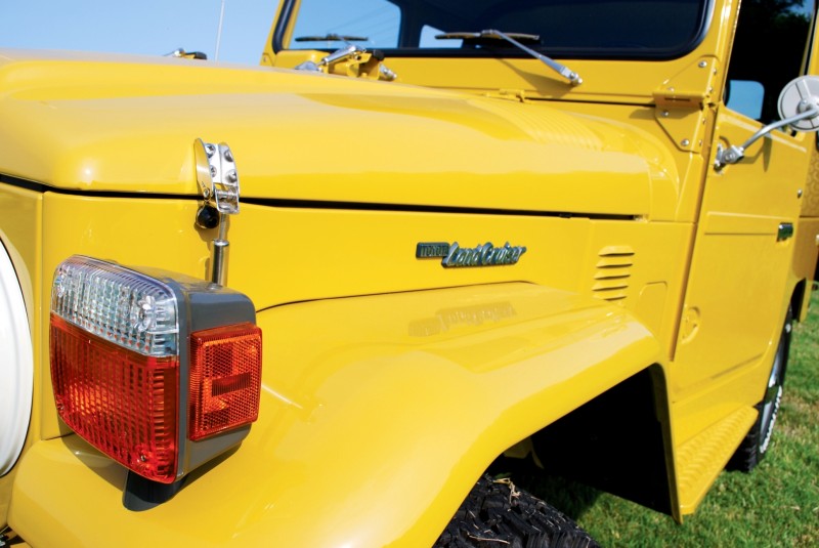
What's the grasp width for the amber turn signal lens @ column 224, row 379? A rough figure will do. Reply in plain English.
Looks like 6 cm.
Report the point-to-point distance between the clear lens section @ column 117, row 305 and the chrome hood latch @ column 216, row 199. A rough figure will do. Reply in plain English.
Roughly 15 cm in a straight line.
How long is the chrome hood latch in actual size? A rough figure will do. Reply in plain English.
I'd guess 12 cm.
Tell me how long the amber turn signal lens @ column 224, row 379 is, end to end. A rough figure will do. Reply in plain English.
I make the amber turn signal lens @ column 224, row 379 about 9 cm.
